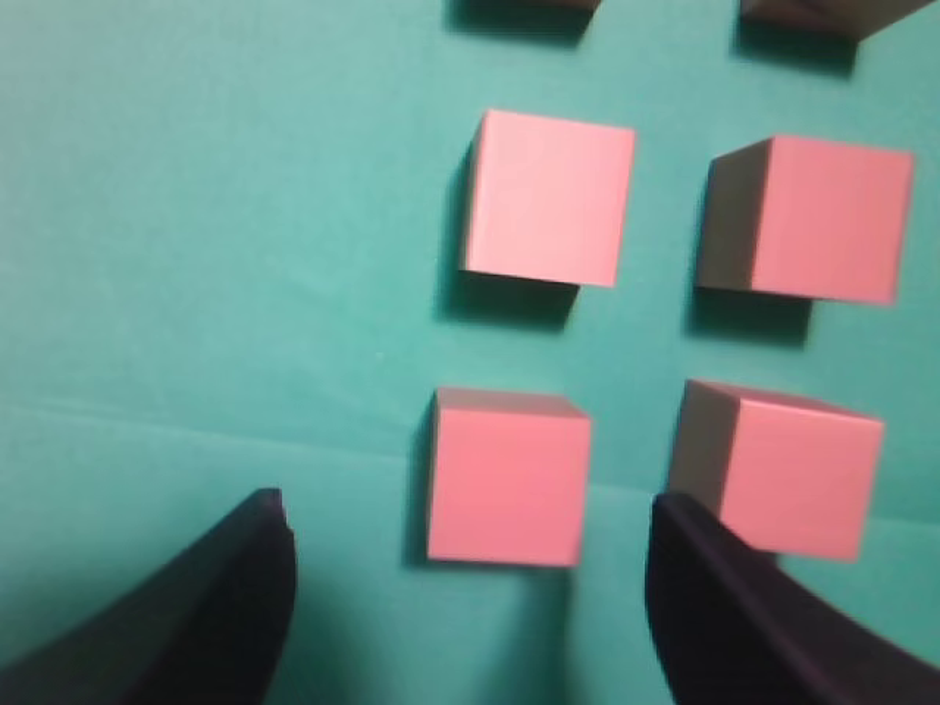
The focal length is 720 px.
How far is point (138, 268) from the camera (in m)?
0.162
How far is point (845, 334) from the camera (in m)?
0.174
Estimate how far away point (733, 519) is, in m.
0.145
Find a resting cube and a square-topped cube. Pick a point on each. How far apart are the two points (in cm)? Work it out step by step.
Resting cube: at (514, 451), depth ~ 14.1 cm
Square-topped cube: at (857, 21), depth ~ 15.9 cm
Difference across the image ~ 11.9 cm
Depth difference = 15.9 - 14.1 = 1.8 cm
Distance = sqrt(difference across the image**2 + depth difference**2) = sqrt(11.9**2 + 1.8**2) = 12.0 cm
